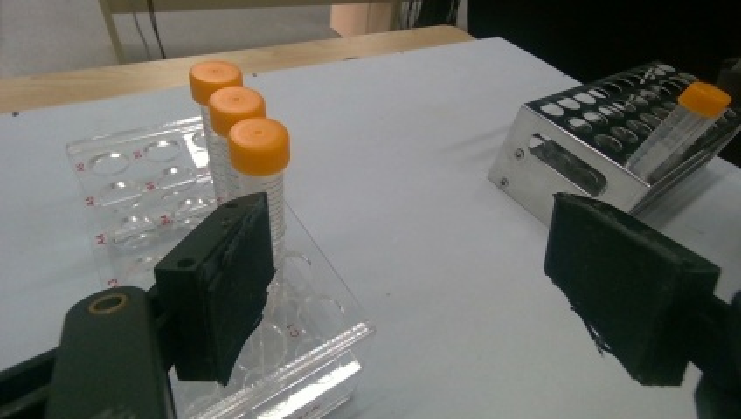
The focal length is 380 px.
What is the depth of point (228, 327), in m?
0.072
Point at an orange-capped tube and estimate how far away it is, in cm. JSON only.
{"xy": [257, 135], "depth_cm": 13.0}
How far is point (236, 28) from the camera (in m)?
2.087
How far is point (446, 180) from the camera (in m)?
0.322
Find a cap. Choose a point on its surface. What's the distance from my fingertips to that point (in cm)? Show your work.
Where the fingertips would meet: at (404, 216), depth ≈ 11.2 cm
Cap: at (235, 102), depth ≈ 14.2 cm
Forward = object depth − fingertip depth = 14.2 − 11.2 = 3.0 cm
Right of the fingertips ≈ -6.1 cm
Down from the fingertips ≈ -4.2 cm
Distance = √(forward² + right² + down²) = √(3.0² + (-6.1)² + (-4.2)²) = 8.0 cm
